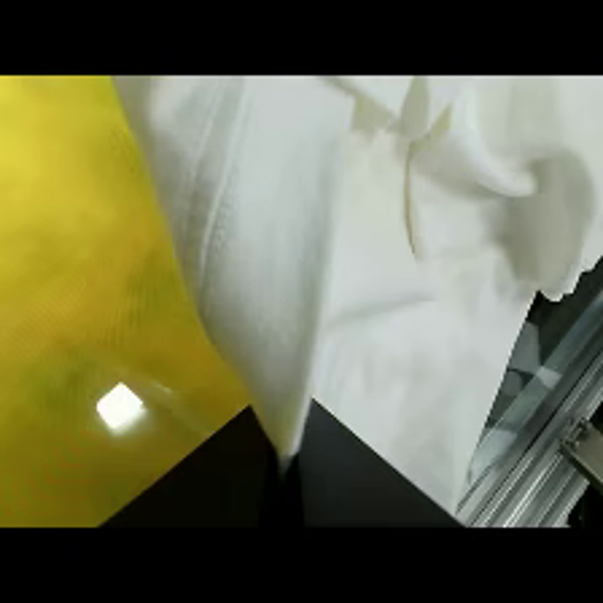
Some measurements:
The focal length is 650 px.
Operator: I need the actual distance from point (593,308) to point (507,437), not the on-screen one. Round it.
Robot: 13 centimeters
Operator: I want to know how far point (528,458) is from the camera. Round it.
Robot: 52 centimeters
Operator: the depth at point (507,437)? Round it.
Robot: 48 centimeters
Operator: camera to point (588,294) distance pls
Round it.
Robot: 50 centimeters
